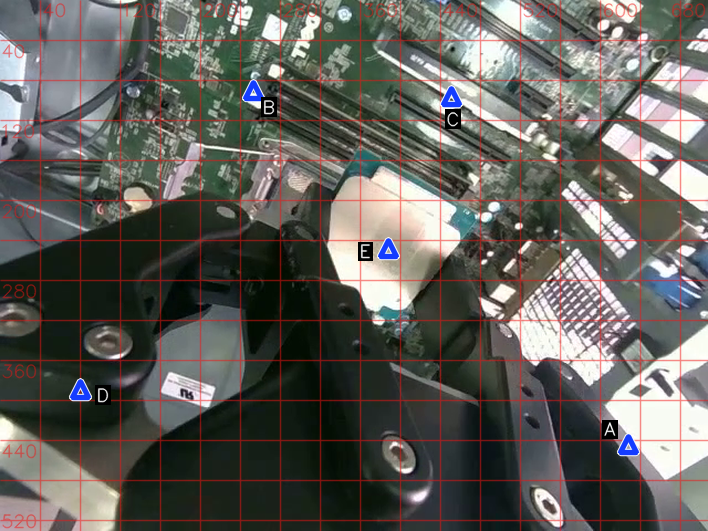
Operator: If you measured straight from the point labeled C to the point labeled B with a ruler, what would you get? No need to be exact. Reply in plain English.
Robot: approx 121 millimeters
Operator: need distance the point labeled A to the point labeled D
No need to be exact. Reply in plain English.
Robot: I'd say 105 millimeters.
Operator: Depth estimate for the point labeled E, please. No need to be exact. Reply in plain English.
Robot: The camera is 144 millimeters from the point labeled E.
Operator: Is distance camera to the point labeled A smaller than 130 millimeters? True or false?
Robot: True
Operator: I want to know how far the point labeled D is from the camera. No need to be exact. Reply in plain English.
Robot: 55 millimeters, roughly.
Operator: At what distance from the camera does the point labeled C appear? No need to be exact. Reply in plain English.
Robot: 210 millimeters or so.
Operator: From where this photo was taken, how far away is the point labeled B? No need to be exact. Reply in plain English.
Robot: I'd estimate 261 millimeters.
